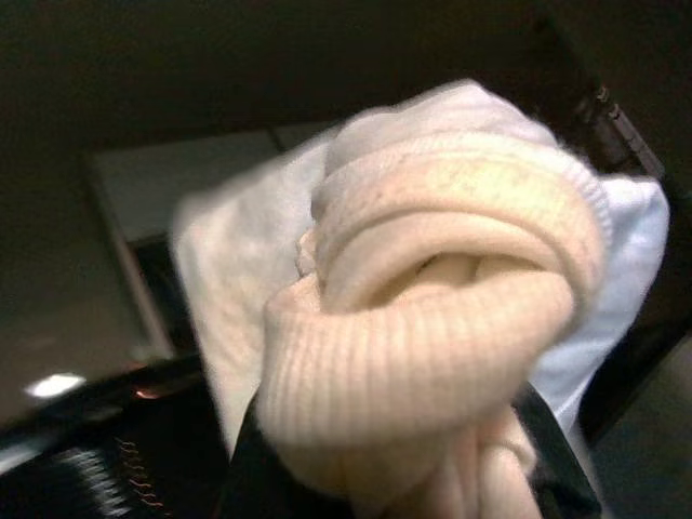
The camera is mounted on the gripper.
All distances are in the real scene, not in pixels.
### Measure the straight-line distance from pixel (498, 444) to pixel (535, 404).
12 millimetres.

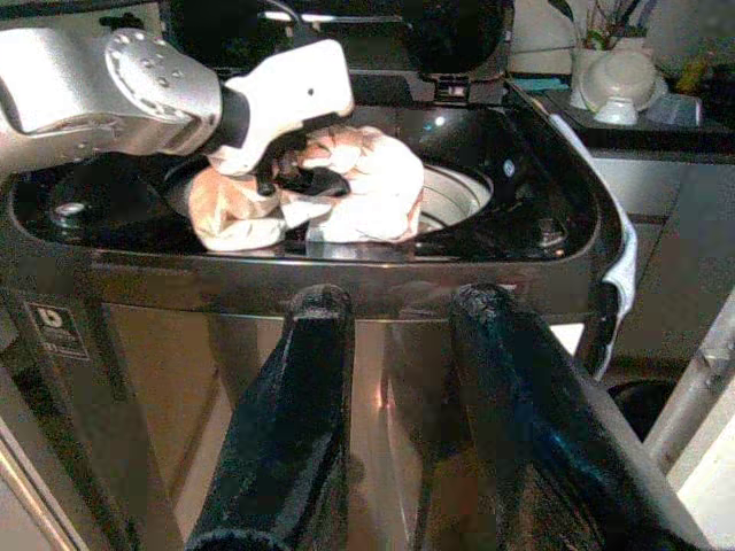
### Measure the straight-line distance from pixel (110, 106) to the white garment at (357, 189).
204 millimetres.

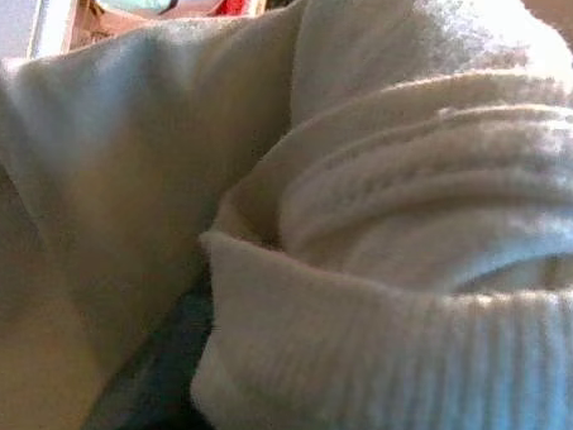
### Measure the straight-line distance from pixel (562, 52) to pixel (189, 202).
58 millimetres.

